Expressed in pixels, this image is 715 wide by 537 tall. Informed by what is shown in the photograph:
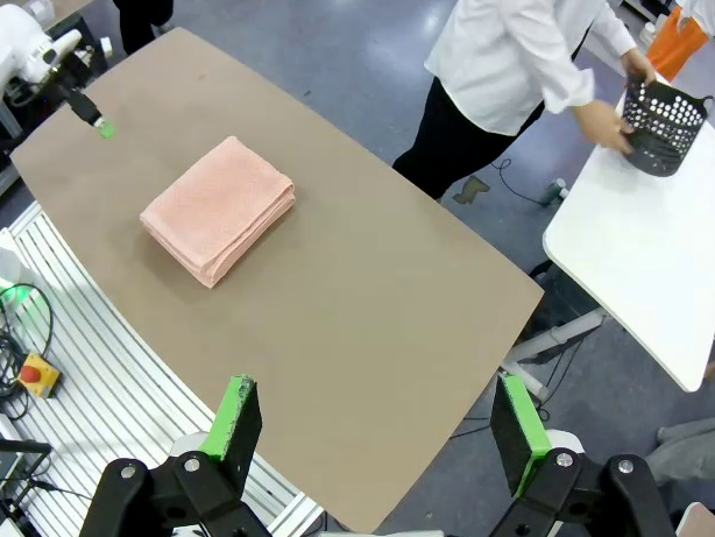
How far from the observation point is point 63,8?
4.030 ft

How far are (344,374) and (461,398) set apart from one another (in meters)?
0.217

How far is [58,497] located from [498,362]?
985mm

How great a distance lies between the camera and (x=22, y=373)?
64.9 centimetres

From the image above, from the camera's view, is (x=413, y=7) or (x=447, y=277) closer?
(x=447, y=277)

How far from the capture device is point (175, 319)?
0.706m

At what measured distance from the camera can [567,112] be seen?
2.321 m

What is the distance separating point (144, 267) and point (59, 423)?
425 millimetres

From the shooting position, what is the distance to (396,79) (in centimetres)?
219.2

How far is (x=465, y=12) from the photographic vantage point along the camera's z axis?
0.749 metres

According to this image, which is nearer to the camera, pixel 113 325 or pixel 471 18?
pixel 471 18

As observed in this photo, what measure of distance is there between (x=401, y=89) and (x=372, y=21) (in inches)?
25.85

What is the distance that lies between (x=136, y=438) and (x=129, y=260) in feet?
1.202

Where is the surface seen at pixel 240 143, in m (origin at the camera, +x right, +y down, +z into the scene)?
(-0.232, -0.247, 0.790)

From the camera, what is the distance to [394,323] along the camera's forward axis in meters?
0.756

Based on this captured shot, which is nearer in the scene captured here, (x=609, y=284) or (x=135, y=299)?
(x=135, y=299)

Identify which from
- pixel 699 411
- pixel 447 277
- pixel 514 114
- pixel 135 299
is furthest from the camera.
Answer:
pixel 699 411

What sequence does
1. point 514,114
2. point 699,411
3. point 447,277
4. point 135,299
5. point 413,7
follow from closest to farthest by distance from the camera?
point 135,299 < point 447,277 < point 514,114 < point 699,411 < point 413,7

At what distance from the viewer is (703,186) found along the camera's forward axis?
1070 mm

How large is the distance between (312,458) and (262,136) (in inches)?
25.88

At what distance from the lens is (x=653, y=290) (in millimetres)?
878

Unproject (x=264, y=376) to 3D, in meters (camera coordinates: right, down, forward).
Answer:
(-0.158, 0.184, 0.691)

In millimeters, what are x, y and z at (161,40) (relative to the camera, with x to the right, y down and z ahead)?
(-550, -642, 973)
